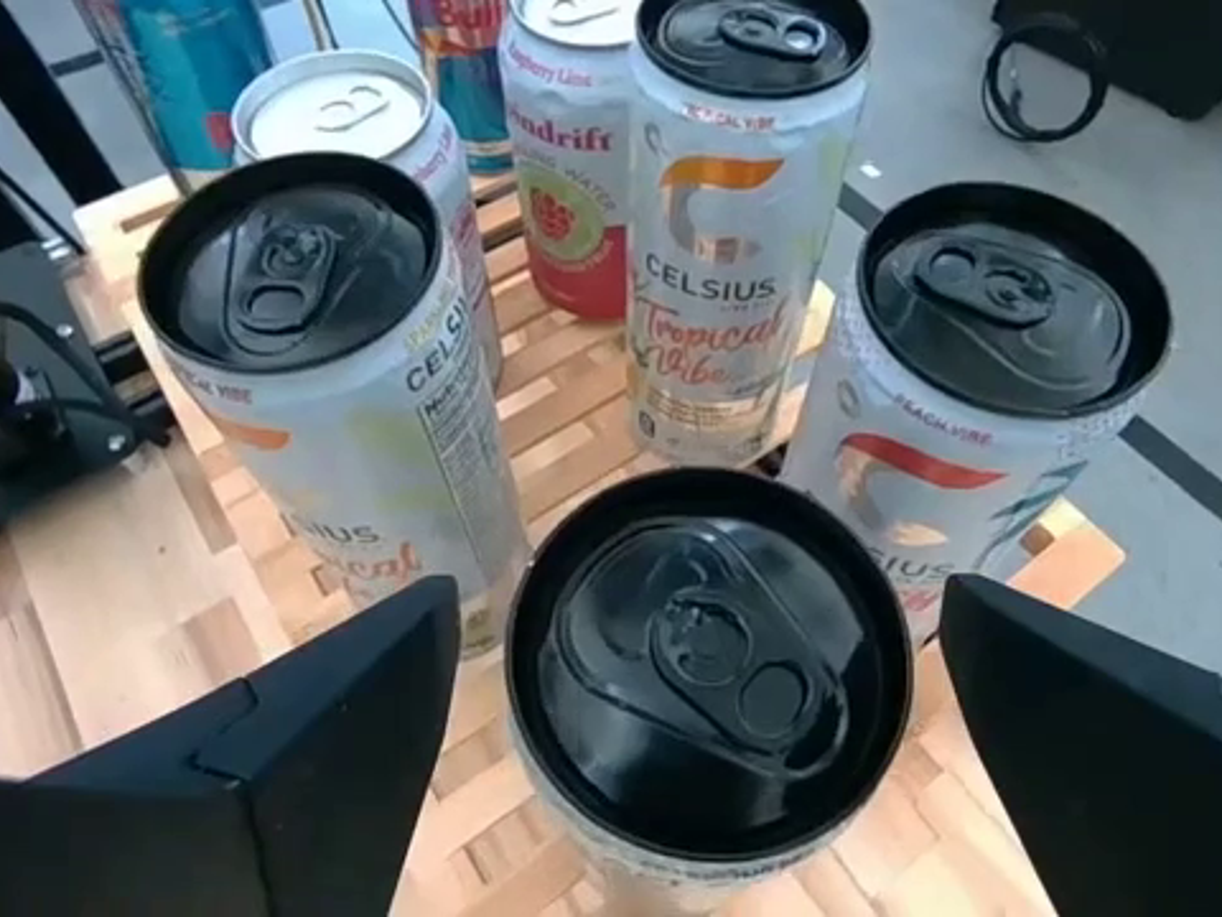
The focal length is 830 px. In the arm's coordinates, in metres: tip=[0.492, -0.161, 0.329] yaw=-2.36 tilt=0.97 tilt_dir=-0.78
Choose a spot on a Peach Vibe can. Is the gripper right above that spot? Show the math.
Peach Vibe can: at (983, 411)
Going straight down, the gripper lands at: (709, 602)
Error right in the image: about 0.047 m
Error up in the image: about 0.036 m
Image right, in the arm's axes = (cos(yaw), sin(yaw)) = (cos(-2.36), sin(-2.36)) = (-0.710, -0.704)
Image up, in the arm's axes = (-sin(yaw), cos(yaw)) = (0.704, -0.710)
Move = error right * image right + error up * image up = 0.047 * (-0.710, -0.704) + 0.036 * (0.704, -0.710) = (-0.008, -0.059) m
Goal = tip + move = (0.492, -0.161) + (-0.008, -0.059) = (0.484, -0.220) m
Distance to move = sqrt((-0.008)^2 + (-0.059)^2) = 0.060 m
Lined up (within 0.02 m)? 0.060 >= 0.02, so no
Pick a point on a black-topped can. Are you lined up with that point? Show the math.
Black-topped can: at (703, 648)
Going straight down, the gripper lands at: (709, 602)
Error right in the image: about -0.001 m
Error up in the image: about -0.006 m
Image right, in the arm's axes = (cos(yaw), sin(yaw)) = (cos(-2.36), sin(-2.36)) = (-0.710, -0.704)
Image up, in the arm's axes = (-sin(yaw), cos(yaw)) = (0.704, -0.710)
Move = error right * image right + error up * image up = -0.001 * (-0.710, -0.704) + (-0.006) * (0.704, -0.710) = (-0.004, 0.005) m
Goal = tip + move = (0.492, -0.161) + (-0.004, 0.005) = (0.488, -0.156) m
Distance to move = sqrt((-0.004)^2 + 0.005^2) = 0.006 m
Lined up (within 0.02 m)? 0.006 < 0.02, so yes
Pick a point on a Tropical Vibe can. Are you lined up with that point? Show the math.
Tropical Vibe can: at (742, 215)
Going straight down, the gripper lands at: (709, 602)
Error right in the image: about 0.017 m
Error up in the image: about 0.115 m
Image right, in the arm's axes = (cos(yaw), sin(yaw)) = (cos(-2.36), sin(-2.36)) = (-0.710, -0.704)
Image up, in the arm's axes = (-sin(yaw), cos(yaw)) = (0.704, -0.710)
Move = error right * image right + error up * image up = 0.017 * (-0.710, -0.704) + 0.115 * (0.704, -0.710) = (0.069, -0.094) m
Goal = tip + move = (0.492, -0.161) + (0.069, -0.094) = (0.561, -0.255) m
Distance to move = sqrt(0.069^2 + (-0.094)^2) = 0.117 m
Lined up (within 0.02 m)? 0.117 >= 0.02, so no
